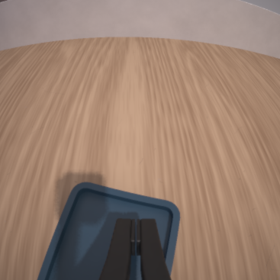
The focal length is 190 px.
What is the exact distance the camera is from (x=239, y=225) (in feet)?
0.449

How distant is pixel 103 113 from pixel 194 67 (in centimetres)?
18.3

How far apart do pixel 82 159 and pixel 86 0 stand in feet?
1.094

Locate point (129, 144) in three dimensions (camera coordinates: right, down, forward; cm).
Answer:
(-1.0, 0.4, 18.8)

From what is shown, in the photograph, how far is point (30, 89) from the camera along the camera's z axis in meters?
0.245

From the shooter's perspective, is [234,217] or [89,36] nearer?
[234,217]

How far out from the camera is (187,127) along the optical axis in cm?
20.7

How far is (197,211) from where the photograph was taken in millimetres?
146

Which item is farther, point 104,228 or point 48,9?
point 48,9

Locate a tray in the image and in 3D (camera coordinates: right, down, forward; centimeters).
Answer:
(90, 247), at (-3.6, 7.8, 12.1)

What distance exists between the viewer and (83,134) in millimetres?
193

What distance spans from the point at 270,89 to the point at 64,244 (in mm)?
373

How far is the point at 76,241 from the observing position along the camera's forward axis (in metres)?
0.123

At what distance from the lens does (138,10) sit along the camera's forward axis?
33.5cm

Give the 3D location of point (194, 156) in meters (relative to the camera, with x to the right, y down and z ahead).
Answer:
(0.053, 0.016, 0.182)

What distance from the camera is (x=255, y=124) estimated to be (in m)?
0.219

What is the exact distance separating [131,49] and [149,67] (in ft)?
0.259
